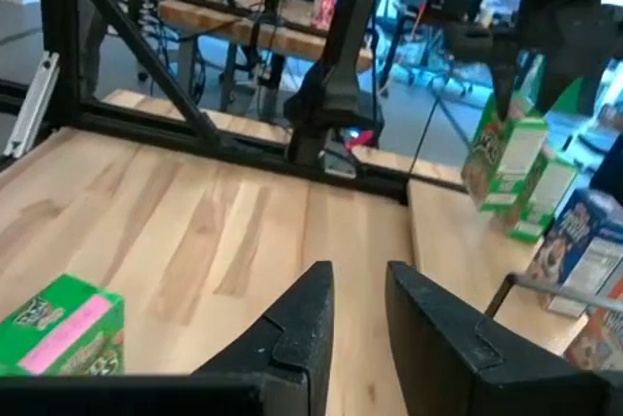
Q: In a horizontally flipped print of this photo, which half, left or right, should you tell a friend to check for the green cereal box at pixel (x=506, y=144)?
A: left
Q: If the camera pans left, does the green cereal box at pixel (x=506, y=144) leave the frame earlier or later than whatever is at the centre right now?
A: earlier
